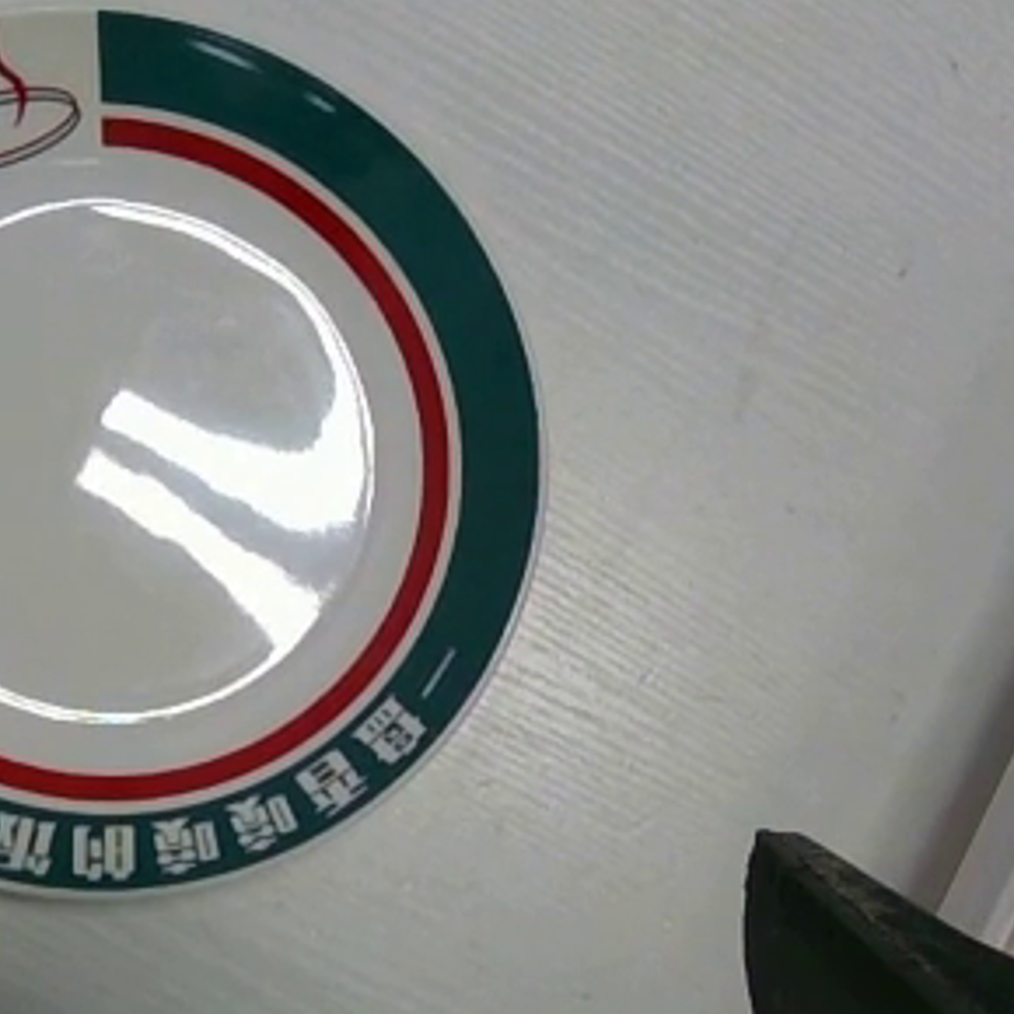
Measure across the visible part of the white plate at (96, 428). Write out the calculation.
Real size: about 20.0 cm
Edge pixels: (90, 12), (90, 889)
Size in pixels = 889 - 12 = 877 px
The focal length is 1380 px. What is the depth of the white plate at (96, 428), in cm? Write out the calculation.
Depth = focal length * real size / size in pixels = 1380 * 20.0 / 877 = 31.5 cm
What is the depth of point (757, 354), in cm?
35.7
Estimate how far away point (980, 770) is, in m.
0.37
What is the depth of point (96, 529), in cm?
31.7
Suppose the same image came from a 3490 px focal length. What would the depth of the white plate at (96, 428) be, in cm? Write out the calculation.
Depth = focal length * real size / size in pixels = 3490 * 20.0 / 877 = 79.6 cm
